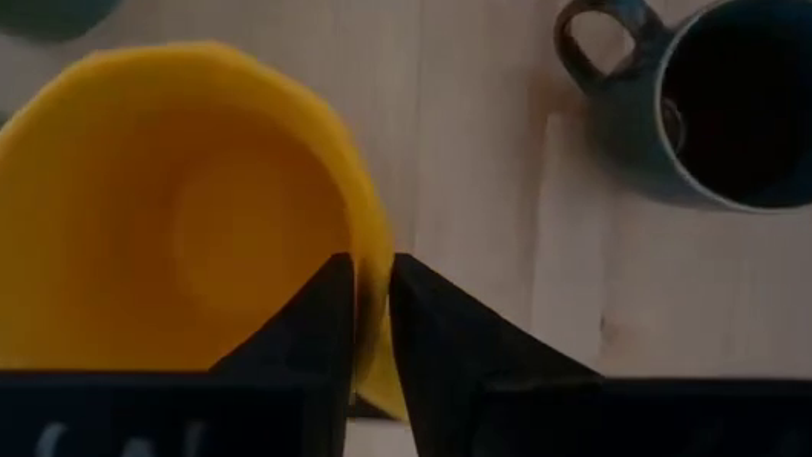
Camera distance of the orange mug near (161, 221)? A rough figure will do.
143mm
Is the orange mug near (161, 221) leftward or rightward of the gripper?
left
